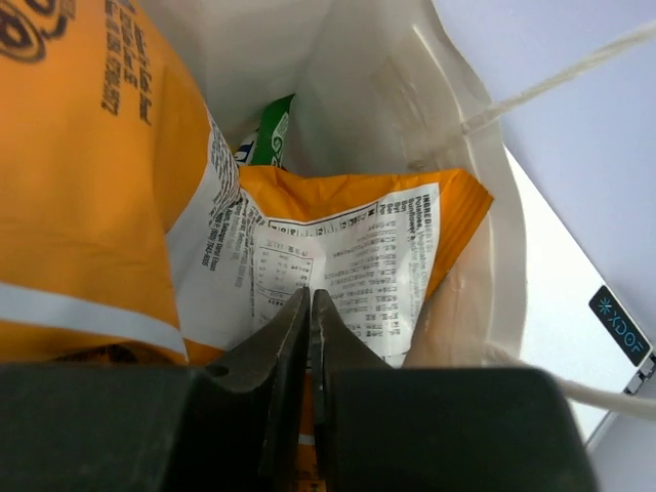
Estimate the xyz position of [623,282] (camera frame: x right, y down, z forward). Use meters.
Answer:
(0.338, 0.035, 0.455)

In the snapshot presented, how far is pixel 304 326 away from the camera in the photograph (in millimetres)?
104

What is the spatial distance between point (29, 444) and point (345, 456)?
24 mm

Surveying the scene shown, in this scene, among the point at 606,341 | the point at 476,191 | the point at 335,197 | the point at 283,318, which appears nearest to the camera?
the point at 283,318

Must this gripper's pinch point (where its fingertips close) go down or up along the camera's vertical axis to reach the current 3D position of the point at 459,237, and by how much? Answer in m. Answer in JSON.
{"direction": "up", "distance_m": 0.022}

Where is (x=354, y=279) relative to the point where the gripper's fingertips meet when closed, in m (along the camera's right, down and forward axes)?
(0.016, -0.006, 0.004)

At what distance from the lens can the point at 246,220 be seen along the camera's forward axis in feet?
0.563

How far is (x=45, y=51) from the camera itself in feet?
0.254

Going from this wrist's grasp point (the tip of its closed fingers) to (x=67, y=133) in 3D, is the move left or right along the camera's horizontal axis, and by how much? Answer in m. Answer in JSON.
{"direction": "left", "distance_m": 0.046}

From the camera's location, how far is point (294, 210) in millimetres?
177

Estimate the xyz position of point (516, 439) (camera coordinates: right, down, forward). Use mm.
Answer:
(14, 14, 31)

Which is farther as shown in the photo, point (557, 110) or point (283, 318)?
point (557, 110)

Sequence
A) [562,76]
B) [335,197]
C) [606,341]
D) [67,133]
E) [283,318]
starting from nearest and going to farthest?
1. [67,133]
2. [283,318]
3. [335,197]
4. [562,76]
5. [606,341]

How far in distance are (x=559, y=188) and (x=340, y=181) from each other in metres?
0.359

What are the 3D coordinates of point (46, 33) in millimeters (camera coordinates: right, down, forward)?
(-55, -43, 78)

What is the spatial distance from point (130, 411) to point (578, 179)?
46.9 cm

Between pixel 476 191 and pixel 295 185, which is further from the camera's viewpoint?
pixel 295 185

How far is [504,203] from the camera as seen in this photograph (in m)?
0.143

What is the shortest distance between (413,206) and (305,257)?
1.98 inches

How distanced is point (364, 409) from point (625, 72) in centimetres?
38.3

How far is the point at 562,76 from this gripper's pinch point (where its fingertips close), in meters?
0.332

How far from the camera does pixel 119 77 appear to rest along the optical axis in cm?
9.3

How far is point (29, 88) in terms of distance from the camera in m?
0.074

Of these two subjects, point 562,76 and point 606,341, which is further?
point 606,341

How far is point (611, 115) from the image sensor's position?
0.335 m

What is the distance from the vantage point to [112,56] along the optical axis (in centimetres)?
9.2

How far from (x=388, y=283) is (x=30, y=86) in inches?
4.46
